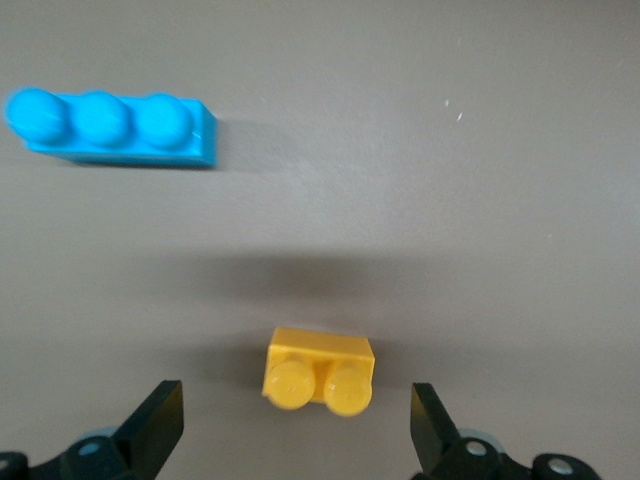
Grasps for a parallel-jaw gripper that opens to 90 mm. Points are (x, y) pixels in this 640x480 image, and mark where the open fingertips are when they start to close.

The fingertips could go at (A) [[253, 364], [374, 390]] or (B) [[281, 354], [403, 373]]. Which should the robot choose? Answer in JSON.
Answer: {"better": "A", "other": "finger_hits_object"}

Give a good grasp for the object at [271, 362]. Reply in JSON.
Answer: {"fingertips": [[313, 406], [324, 325]]}

